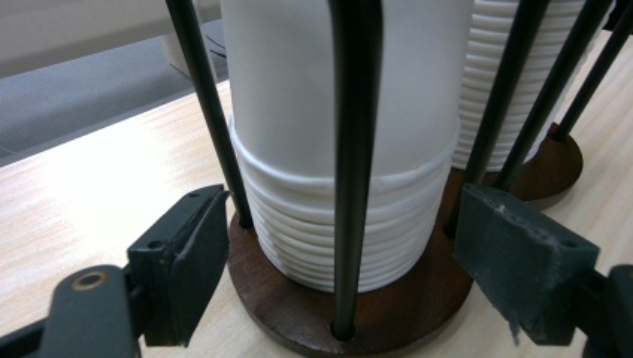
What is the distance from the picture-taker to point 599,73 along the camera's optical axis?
0.511 feet

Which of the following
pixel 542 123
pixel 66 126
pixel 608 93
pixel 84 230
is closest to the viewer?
pixel 542 123

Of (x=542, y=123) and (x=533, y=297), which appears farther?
(x=542, y=123)

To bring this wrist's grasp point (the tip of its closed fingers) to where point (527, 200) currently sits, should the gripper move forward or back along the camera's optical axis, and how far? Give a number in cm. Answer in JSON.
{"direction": "forward", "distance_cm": 3.9}

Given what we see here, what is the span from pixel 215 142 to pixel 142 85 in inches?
70.35

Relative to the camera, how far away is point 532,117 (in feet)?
0.408

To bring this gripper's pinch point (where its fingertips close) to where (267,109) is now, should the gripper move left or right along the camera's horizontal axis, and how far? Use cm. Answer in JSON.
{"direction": "left", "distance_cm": 2.2}

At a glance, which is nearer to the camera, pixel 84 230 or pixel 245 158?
pixel 245 158

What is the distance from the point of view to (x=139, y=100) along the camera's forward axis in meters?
1.512

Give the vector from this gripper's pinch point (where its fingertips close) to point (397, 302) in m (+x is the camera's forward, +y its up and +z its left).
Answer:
(0.004, -0.038, -0.019)

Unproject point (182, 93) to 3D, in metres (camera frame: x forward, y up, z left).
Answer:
(1.547, 0.410, 0.634)

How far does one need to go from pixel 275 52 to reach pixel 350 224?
0.039m

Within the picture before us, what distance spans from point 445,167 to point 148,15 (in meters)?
1.384

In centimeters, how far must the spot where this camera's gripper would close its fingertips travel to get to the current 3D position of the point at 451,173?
7.9

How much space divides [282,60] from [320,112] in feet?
0.045

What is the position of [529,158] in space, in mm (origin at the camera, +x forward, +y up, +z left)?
(168, 10, -112)

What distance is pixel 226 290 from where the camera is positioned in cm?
13.5

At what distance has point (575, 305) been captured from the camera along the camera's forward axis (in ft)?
0.202

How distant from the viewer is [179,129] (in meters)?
0.227

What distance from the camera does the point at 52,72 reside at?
179.5 cm

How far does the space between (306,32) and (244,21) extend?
0.015 meters

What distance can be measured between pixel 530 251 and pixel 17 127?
1.886 metres

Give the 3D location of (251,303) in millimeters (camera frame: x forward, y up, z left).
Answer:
(118, -46, 23)

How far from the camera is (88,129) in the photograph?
4.408ft

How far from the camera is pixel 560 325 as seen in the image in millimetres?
64

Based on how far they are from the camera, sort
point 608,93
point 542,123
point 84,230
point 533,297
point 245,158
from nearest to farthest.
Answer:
point 533,297
point 245,158
point 542,123
point 84,230
point 608,93
